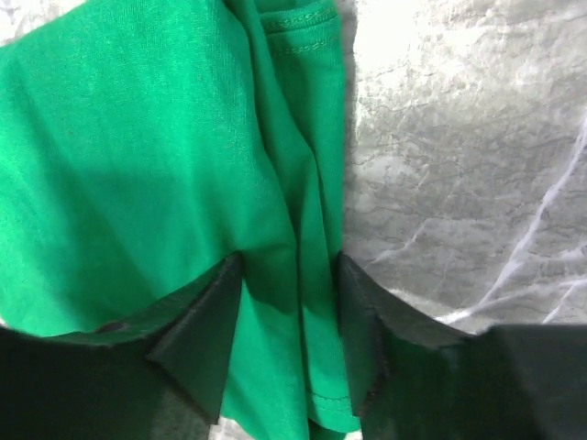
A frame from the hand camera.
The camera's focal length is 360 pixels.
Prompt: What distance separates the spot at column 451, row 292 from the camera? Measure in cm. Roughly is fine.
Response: Its depth is about 14cm.

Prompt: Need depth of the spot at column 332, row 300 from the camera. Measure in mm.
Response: It's about 140mm away.

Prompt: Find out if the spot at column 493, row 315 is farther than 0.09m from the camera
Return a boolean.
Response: true

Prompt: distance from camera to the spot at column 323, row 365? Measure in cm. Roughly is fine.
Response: The spot at column 323, row 365 sits about 15cm away.

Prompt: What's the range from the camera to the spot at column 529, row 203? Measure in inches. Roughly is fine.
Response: 4in.

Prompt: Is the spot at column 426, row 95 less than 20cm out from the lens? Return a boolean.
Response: true

